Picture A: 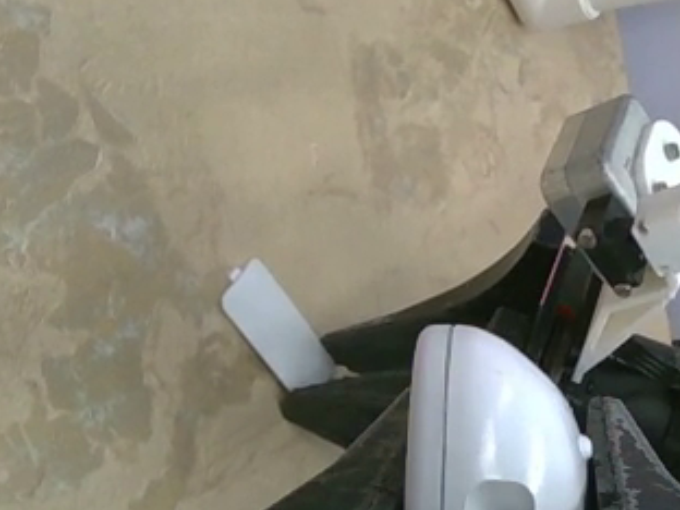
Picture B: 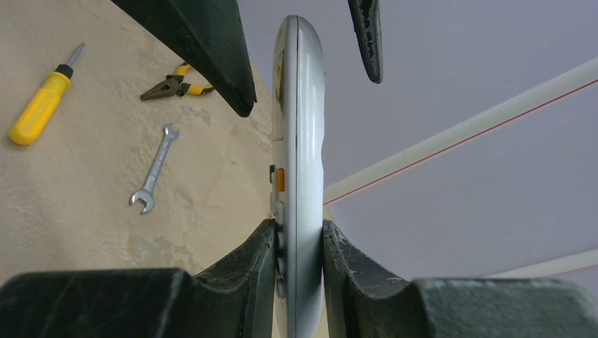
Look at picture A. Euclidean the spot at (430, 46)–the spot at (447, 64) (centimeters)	1.8
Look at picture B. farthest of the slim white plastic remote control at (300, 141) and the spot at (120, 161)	spot at (120, 161)
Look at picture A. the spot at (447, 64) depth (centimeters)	50.7
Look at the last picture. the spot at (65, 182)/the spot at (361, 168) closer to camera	spot at (65, 182)
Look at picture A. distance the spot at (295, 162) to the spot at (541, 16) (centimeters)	24.7
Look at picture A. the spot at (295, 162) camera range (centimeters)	39.8
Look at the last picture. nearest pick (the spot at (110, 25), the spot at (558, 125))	spot at (110, 25)
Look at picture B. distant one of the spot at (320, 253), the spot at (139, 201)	spot at (139, 201)
